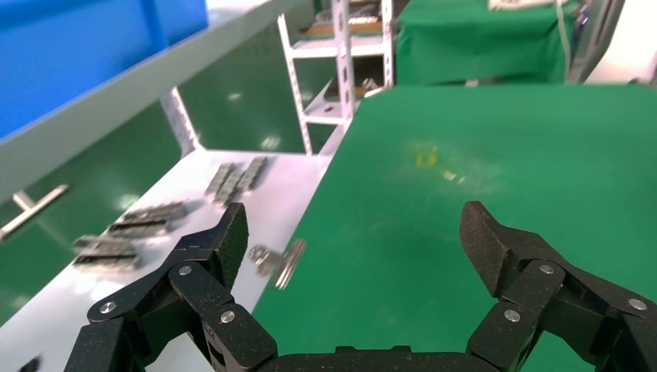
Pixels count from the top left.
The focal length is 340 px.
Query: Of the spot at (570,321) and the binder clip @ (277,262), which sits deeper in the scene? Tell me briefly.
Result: The binder clip @ (277,262) is deeper.
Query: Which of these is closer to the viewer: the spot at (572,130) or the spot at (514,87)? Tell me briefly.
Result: Looks like the spot at (572,130).
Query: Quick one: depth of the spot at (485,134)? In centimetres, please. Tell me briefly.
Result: Looks like 59.4 centimeters.
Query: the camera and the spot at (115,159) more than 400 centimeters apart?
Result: no
